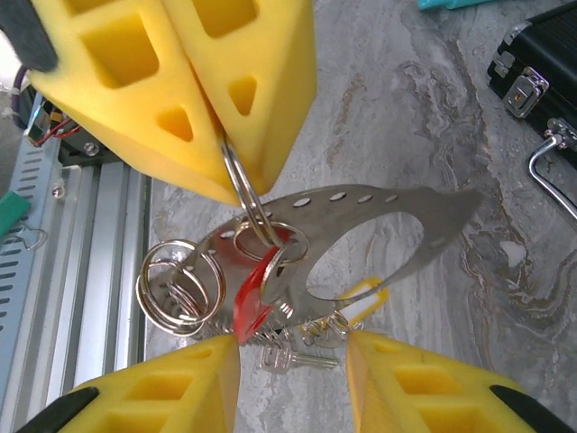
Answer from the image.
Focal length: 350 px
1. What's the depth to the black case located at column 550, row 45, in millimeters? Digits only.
284
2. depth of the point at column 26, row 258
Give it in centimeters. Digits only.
30.0
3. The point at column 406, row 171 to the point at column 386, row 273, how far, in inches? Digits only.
3.9
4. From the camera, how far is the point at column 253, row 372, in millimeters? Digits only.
248
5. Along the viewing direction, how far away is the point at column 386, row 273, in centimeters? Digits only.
27.4
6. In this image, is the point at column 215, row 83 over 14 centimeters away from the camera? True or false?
false
